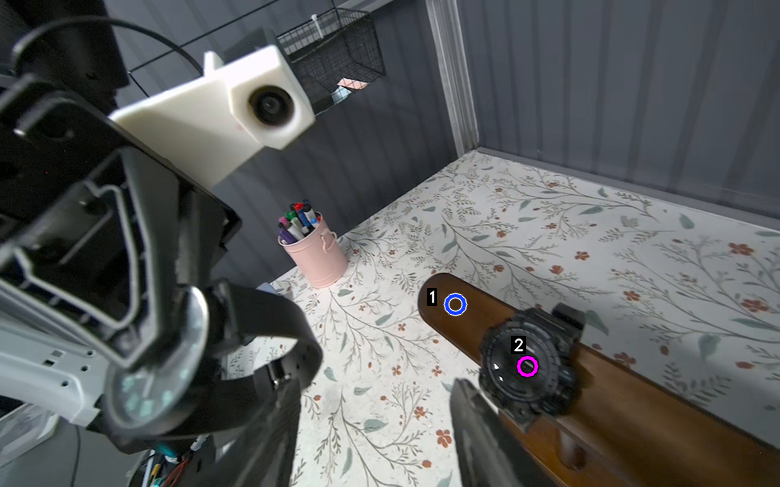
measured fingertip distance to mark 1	14.6 cm
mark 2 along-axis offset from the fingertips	5.4 cm
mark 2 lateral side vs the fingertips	Right
